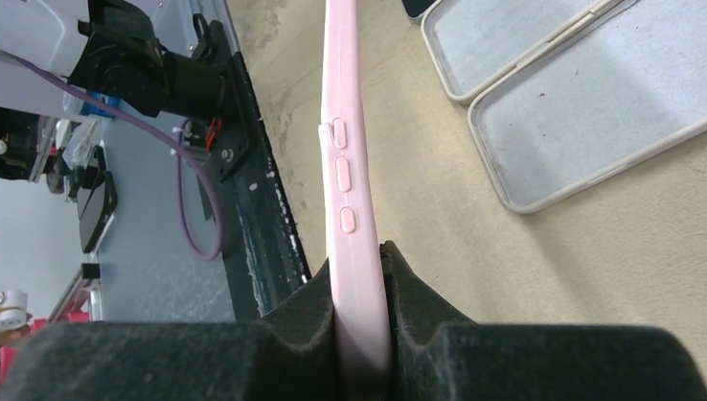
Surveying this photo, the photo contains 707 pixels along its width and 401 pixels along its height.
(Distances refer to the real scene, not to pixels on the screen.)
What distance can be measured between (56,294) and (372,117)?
9.154 ft

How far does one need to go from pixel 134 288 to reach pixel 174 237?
153 mm

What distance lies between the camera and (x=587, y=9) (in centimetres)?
20.6

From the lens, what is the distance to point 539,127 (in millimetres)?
221

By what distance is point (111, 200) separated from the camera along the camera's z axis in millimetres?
708

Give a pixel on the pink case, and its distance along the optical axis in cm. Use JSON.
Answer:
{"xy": [346, 142], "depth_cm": 11.5}

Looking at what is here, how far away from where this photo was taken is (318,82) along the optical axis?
0.368 metres

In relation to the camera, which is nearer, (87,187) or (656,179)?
(656,179)

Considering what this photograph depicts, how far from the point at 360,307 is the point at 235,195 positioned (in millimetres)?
373

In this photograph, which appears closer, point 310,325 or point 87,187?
point 310,325

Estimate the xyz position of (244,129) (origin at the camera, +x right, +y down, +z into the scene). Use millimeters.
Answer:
(-109, -71, 426)

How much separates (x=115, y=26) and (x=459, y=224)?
33.7 cm

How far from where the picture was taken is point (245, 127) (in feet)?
1.407

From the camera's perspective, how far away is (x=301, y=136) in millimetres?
377

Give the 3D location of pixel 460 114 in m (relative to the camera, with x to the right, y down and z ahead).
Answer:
(0.068, -0.054, 0.261)

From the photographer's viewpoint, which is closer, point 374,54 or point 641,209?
point 641,209

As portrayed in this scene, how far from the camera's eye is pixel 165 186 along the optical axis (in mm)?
571

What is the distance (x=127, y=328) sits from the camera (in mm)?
35
